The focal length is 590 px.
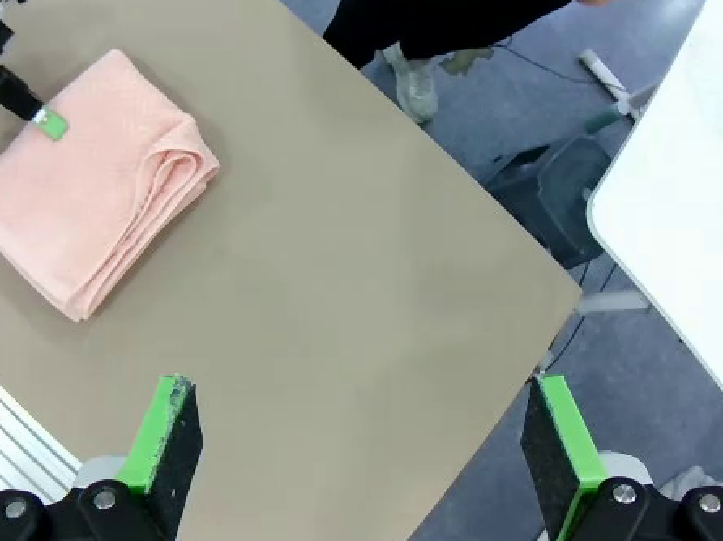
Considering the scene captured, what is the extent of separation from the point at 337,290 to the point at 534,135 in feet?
4.62

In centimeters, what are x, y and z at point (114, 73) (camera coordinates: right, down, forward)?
(-28.7, -22.7, 61.3)

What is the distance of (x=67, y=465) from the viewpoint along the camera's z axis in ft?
2.40

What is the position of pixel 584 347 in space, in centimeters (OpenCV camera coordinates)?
(73.0, 25.7, 182.2)

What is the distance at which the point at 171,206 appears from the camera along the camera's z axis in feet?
2.07

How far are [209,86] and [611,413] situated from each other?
1704 mm

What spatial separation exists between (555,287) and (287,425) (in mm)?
414

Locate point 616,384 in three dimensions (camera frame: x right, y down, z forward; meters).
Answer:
(0.868, 0.395, 1.848)

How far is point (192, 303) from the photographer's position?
2.184 ft

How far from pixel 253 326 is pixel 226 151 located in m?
0.21

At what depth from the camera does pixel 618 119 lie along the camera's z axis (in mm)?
1907

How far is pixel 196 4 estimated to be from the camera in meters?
0.70

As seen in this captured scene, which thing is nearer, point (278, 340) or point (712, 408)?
point (278, 340)

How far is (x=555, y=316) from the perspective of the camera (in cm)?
80.1

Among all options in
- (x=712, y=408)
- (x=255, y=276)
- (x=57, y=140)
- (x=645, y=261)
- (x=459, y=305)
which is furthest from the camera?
(x=712, y=408)

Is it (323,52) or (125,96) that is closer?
(125,96)

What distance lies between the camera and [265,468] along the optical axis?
67.1 cm

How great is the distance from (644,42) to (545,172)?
4.033ft

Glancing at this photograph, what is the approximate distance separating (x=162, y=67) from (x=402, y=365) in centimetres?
48.3

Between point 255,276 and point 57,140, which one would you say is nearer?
point 57,140

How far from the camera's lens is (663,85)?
0.92m

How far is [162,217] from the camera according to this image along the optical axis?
0.63 meters

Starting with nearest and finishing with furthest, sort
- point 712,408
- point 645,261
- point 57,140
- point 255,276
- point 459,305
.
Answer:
point 57,140
point 255,276
point 459,305
point 645,261
point 712,408
